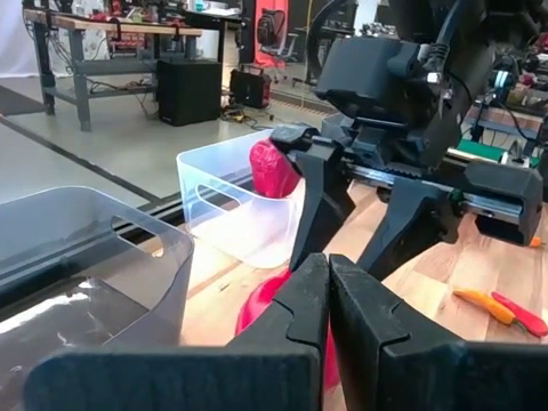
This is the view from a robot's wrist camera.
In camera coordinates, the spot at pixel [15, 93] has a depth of 408 cm.
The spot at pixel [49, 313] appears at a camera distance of 29 cm.
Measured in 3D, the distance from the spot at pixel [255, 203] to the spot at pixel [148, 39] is 406 cm.
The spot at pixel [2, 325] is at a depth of 27 cm.
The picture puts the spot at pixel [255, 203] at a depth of 33 cm.
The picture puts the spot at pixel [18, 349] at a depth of 25 cm.
